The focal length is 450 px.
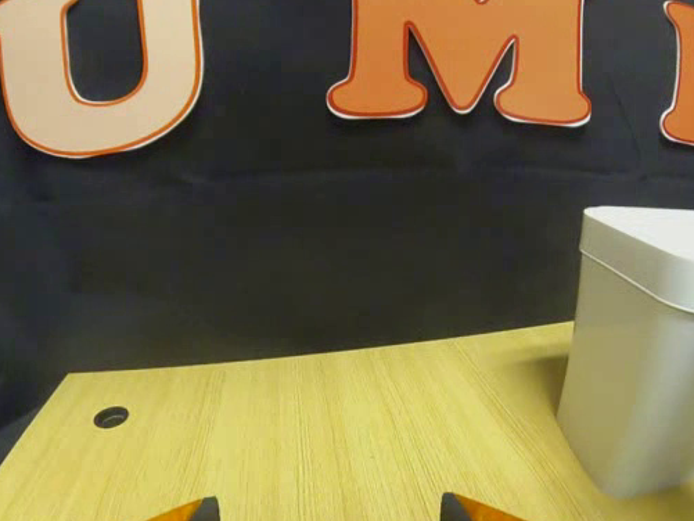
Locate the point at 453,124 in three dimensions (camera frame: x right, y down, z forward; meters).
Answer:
(0.133, -0.196, 0.522)

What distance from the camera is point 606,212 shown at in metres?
0.431

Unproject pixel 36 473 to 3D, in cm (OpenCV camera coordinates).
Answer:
(-38.7, 28.6, 38.9)

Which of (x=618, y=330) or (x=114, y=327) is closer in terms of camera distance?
(x=618, y=330)

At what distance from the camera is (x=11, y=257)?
0.459m

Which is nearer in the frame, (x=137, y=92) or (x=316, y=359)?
(x=137, y=92)

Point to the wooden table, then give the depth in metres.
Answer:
[326,430], 0.490 metres

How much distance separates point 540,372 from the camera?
581 mm

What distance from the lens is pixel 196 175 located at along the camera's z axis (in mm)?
482

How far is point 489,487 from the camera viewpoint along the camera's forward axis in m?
0.382

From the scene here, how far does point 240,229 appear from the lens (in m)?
0.526

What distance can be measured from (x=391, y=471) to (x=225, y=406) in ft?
0.809

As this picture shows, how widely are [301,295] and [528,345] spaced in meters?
0.371

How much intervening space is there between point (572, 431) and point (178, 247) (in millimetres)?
537

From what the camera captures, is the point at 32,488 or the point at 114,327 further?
the point at 114,327

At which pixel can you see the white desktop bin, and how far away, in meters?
[665,374], 0.297 meters

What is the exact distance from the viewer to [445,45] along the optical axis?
47.0 centimetres

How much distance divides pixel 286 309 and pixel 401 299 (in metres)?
0.164

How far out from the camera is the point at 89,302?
0.520 m
